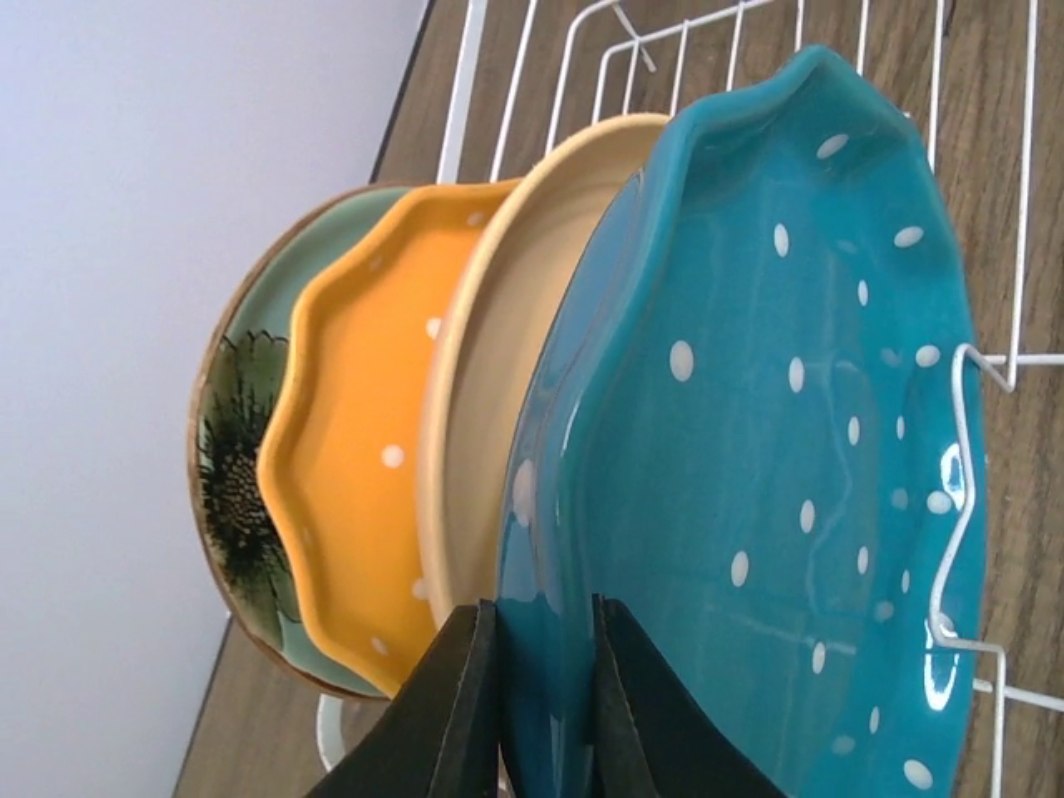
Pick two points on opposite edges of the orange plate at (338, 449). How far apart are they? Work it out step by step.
True span ≈ 14.2 cm
Edges: (326, 654), (412, 191)
Span in pixels = √((412 - 326)² + (654 - 191)²) = 471 px
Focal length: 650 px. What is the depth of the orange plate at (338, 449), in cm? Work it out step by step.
Distance from the camera = focal length × true span / span in pixels = 650 × 14.2 / 471 = 19.6 cm
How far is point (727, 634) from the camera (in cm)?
12.8
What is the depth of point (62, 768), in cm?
46.9
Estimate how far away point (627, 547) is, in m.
0.108
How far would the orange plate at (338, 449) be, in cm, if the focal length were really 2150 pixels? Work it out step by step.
Distance from the camera = focal length × true span / span in pixels = 2150 × 14.2 / 471 = 64.8 cm
